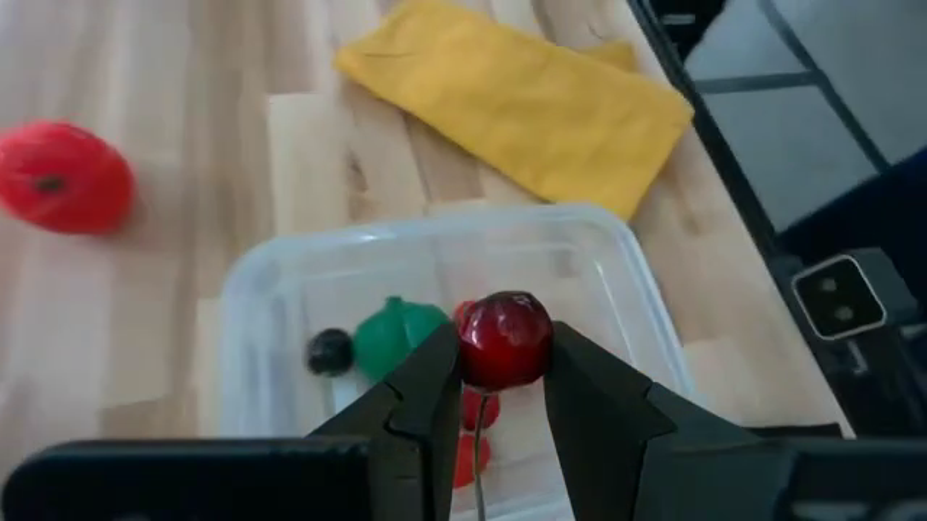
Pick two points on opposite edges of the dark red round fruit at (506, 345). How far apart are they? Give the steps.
True size ≈ 1.9 cm
Edge pixels: (500, 292), (511, 387)
Size in pixels = √((511 − 500)² + (387 − 292)²) = 96 px
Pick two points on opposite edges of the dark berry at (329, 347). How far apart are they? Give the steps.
True size ≈ 2.3 cm
Edge pixels: (329, 329), (329, 375)
Size in pixels = 375 − 329 = 46 px
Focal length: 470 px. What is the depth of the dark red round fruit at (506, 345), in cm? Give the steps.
Distance = focal length × true size / size in pixels = 470 × 1.9 / 96 = 9.3 cm
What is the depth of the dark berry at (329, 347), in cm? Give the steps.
Distance = focal length × true size / size in pixels = 470 × 2.3 / 46 = 23.5 cm
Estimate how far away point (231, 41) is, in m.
0.336
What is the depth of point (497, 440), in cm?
24.6
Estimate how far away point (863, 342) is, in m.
0.273
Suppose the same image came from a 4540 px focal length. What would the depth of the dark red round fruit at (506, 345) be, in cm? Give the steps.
Distance = focal length × true size / size in pixels = 4540 × 1.9 / 96 = 89.9 cm
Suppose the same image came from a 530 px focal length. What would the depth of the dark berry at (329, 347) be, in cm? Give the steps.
Distance = focal length × true size / size in pixels = 530 × 2.3 / 46 = 26.5 cm
